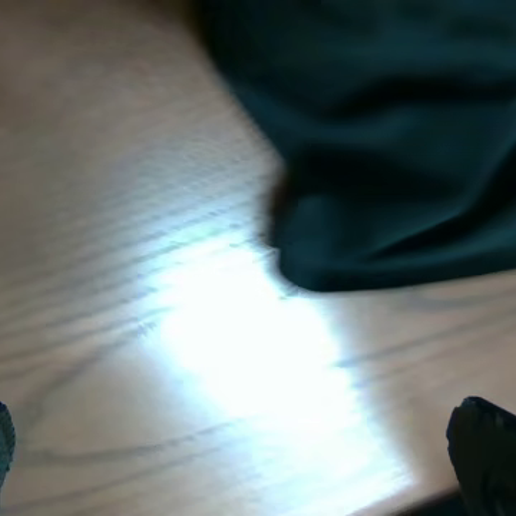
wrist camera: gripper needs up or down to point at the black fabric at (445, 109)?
Up.
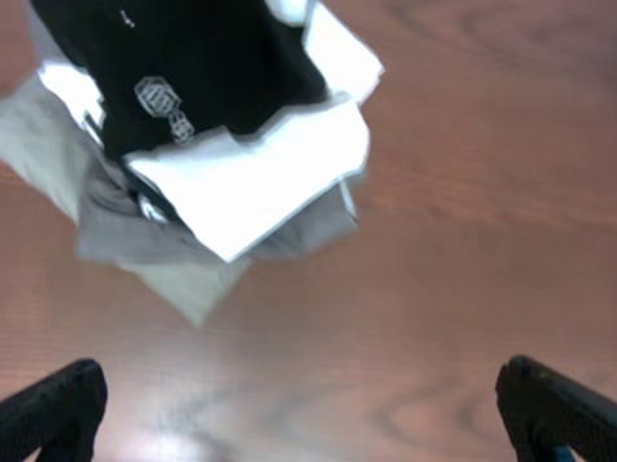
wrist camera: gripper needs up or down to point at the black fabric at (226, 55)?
Up.
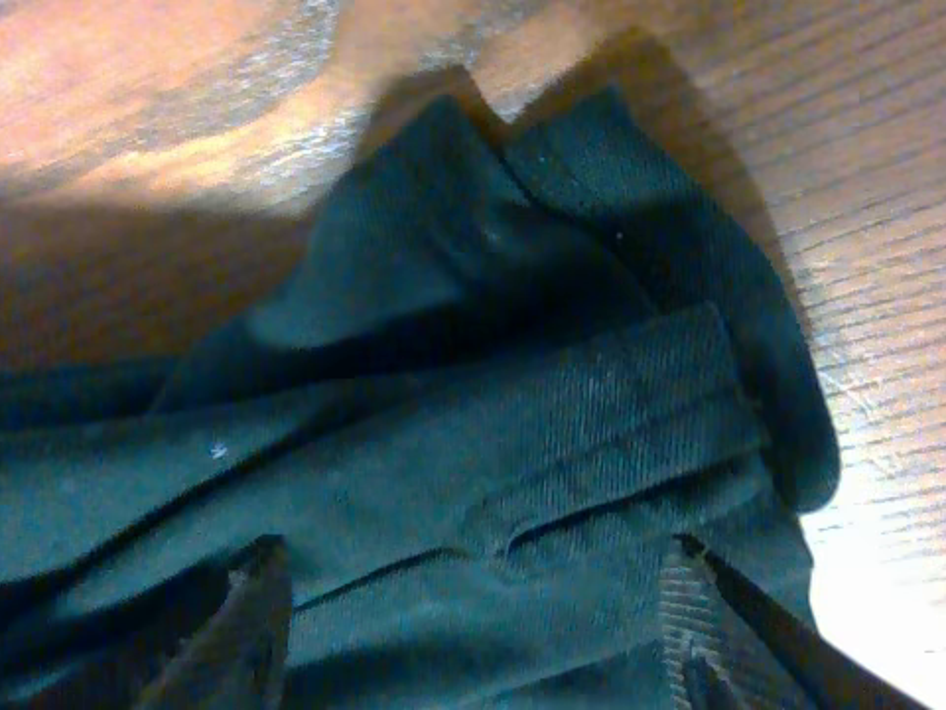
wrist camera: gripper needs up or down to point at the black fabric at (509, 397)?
Up.
